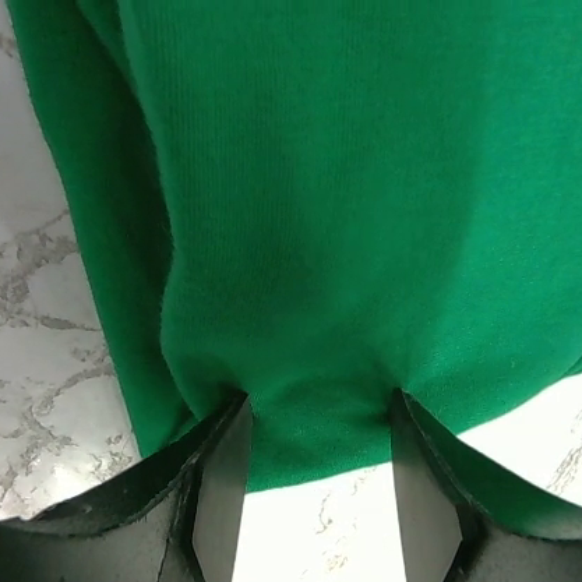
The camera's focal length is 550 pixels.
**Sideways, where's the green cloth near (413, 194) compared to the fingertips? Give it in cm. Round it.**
2 to the right

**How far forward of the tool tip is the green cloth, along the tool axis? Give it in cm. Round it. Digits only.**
3

